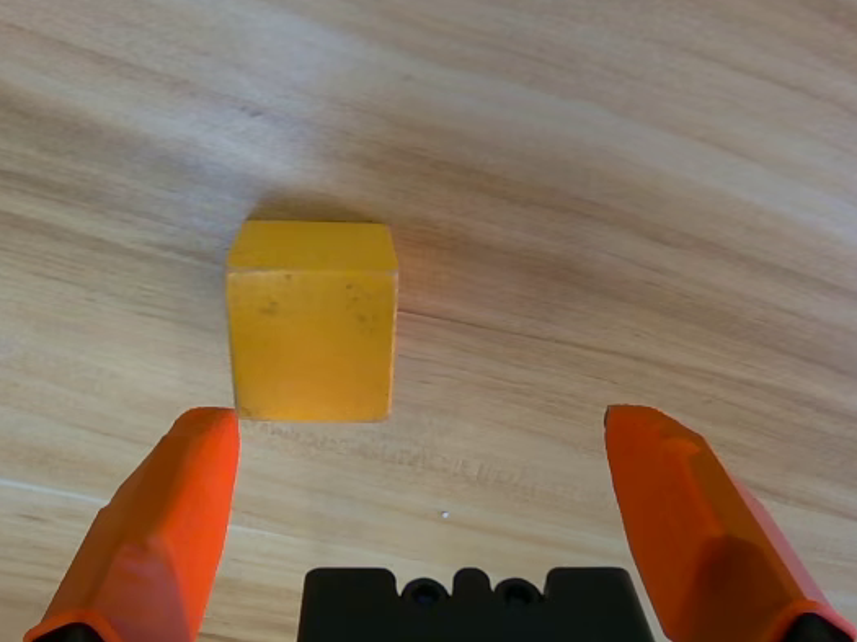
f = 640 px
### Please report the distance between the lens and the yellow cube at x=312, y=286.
~143mm.

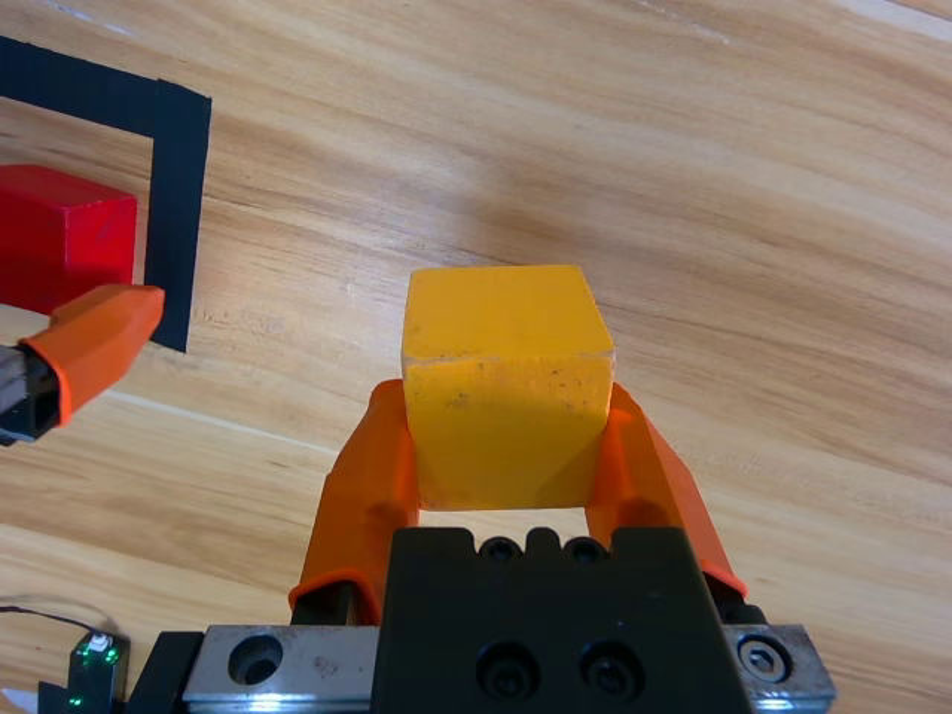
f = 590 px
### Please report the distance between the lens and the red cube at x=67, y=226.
~188mm.

